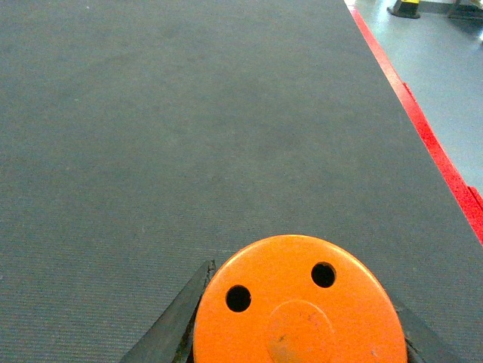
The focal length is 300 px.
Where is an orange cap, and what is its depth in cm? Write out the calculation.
Pixel: (298, 302)
Edge pixels: (201, 298), (389, 298)
Apparent size = 389 - 201 = 188 px
Actual size ~ 4.3 cm
Depth = focal length * actual size / apparent size = 300 * 4.3 / 188 = 6.9 cm
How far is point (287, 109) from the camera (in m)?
0.46
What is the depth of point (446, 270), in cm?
28.7
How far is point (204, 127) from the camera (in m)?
0.41
